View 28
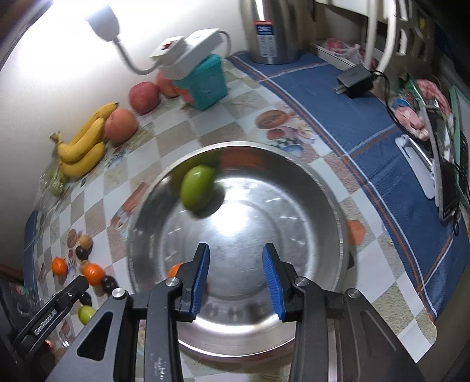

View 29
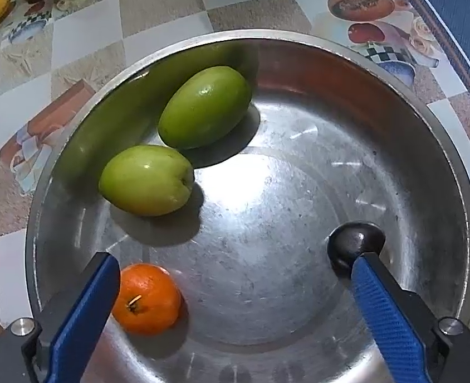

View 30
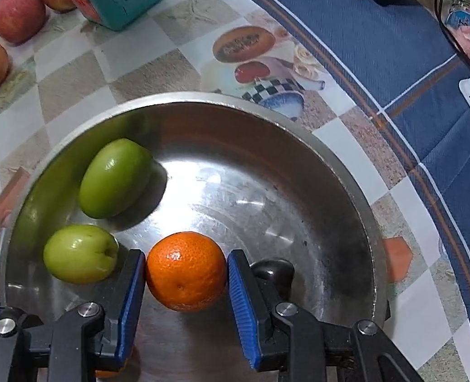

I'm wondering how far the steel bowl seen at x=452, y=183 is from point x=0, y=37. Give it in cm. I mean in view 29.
about 39.9 centimetres
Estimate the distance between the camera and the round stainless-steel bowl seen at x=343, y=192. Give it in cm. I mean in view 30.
about 13.9 centimetres
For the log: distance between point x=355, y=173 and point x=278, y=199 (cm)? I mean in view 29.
about 4.6 centimetres
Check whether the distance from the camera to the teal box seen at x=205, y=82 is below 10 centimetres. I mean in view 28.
no
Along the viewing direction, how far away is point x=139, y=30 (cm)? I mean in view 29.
about 23.3 centimetres
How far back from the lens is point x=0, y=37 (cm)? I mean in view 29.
about 26.3 centimetres
